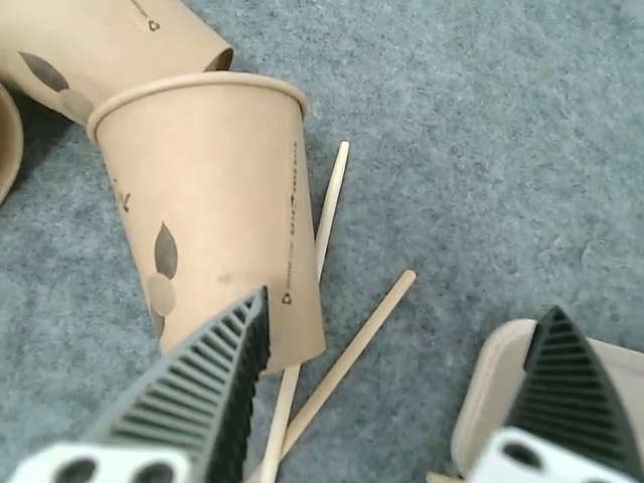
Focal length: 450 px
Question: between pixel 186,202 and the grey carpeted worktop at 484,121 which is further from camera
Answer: The grey carpeted worktop at 484,121.

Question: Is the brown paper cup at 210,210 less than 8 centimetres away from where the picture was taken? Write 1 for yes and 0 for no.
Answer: 0

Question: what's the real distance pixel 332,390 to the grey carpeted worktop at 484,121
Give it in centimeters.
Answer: 16.0 centimetres.

